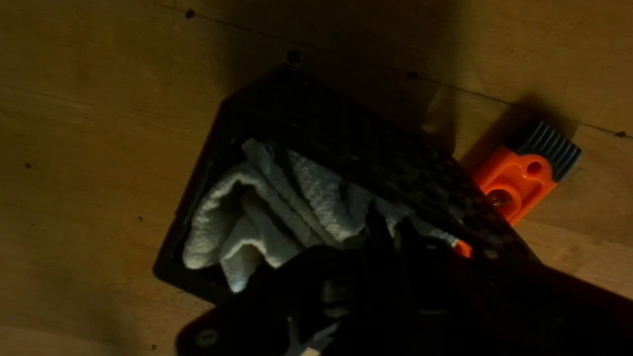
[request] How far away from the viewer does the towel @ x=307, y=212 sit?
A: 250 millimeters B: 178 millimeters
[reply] B
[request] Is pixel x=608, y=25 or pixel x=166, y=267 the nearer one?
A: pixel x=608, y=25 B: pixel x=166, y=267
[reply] B
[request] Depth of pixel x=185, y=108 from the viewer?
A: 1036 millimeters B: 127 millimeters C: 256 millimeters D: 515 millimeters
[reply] C
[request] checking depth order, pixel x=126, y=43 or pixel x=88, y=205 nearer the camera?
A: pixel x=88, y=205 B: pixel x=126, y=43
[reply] B
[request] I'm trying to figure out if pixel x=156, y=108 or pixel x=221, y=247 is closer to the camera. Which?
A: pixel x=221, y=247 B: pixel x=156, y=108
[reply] A
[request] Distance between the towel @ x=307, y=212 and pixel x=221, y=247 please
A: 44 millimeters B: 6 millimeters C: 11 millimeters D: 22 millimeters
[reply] A
